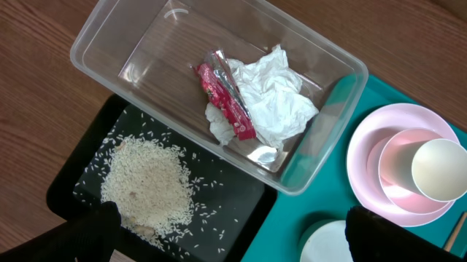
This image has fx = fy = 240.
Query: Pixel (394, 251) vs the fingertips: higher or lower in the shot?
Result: Lower.
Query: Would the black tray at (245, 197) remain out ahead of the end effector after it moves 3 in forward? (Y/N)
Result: Y.
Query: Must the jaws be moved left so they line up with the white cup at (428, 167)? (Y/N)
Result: N.
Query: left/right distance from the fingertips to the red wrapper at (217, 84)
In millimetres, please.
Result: 23 mm to the left.
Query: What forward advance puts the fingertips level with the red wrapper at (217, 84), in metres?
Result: 0.248 m.
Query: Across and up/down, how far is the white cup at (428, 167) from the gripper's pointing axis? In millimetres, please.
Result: 236 mm to the right, 92 mm down.
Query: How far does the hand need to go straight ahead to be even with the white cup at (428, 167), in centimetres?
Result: 16.7 cm.
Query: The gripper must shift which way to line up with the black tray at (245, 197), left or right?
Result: Right.
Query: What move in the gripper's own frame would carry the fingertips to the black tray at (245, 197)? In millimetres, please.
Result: 17 mm to the right, 179 mm down, 212 mm forward.
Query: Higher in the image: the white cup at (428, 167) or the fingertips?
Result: The white cup at (428, 167).
